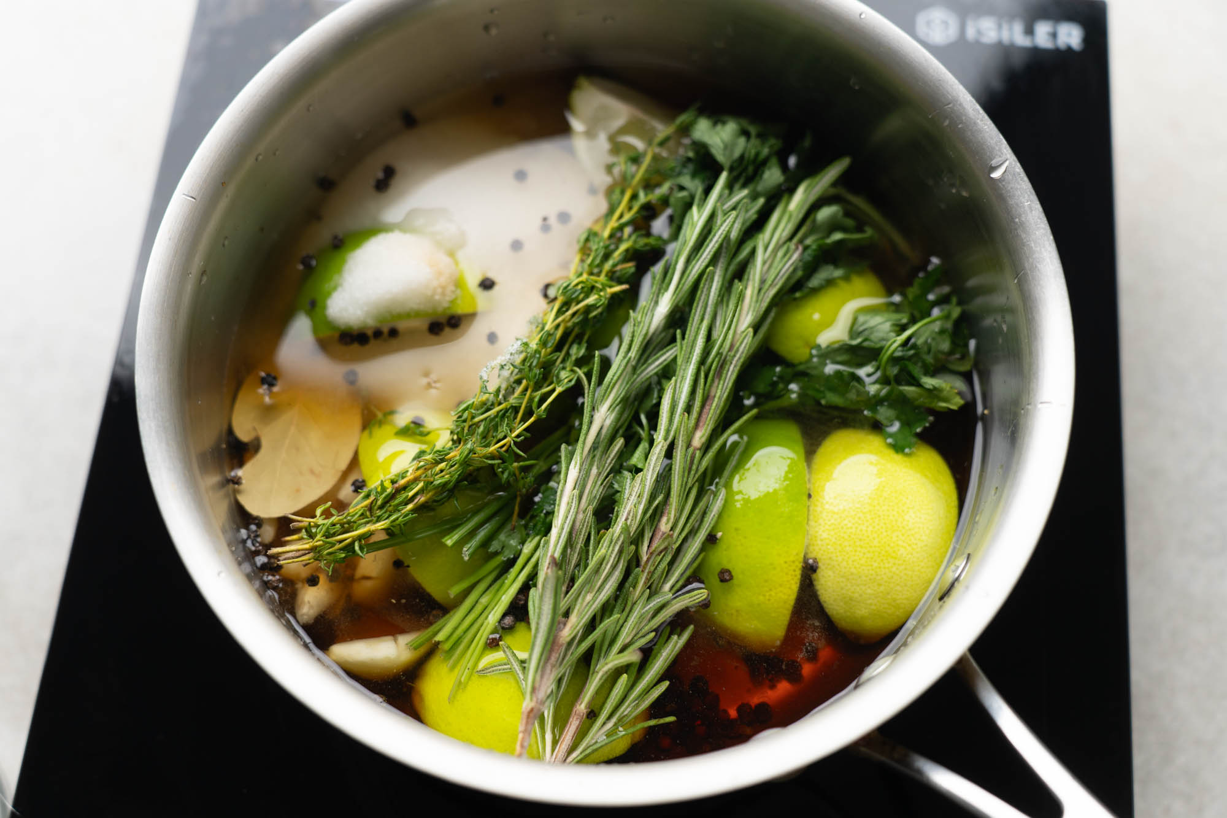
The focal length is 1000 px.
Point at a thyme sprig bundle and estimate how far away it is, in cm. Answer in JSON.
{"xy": [511, 375], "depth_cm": 25.0}
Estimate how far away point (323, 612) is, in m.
0.266
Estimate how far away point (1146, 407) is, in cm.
35.2
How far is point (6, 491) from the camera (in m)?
0.342
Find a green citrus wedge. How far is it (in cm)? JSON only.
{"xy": [493, 701], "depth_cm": 24.3}
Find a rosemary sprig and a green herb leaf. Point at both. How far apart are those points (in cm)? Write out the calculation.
Rosemary sprig: pixel (656, 489), depth ≈ 24.4 cm
Green herb leaf: pixel (880, 366), depth ≈ 26.7 cm
Gap in the image plane ≈ 6.8 cm
Depth gap = 26.7 - 24.4 = 2.3 cm
Total distance = √(gap in the image plane² + depth gap²) = √(6.8² + 2.3²) = 7.2 cm
